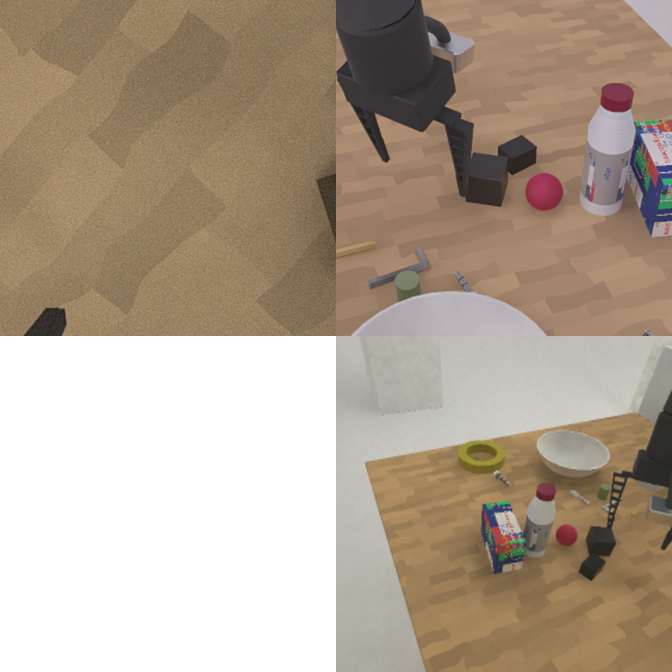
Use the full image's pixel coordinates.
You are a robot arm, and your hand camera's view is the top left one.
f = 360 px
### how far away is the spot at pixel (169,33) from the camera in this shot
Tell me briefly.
The camera depth at the spot at pixel (169,33) is 127mm.

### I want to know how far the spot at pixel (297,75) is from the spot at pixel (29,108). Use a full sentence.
The actual distance between the spot at pixel (297,75) and the spot at pixel (29,108) is close to 96mm.

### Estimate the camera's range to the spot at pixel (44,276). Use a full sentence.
The camera is separated from the spot at pixel (44,276) by 138mm.

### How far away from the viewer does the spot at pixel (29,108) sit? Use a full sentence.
The camera sees the spot at pixel (29,108) at a depth of 133mm.

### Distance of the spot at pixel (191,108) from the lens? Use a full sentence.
As far as I can tell, the spot at pixel (191,108) is 128mm from the camera.

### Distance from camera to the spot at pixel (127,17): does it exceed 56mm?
yes

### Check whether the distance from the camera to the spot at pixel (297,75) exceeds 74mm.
yes

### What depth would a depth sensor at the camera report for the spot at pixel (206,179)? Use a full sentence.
From where the picture was taken, the spot at pixel (206,179) is about 130mm away.

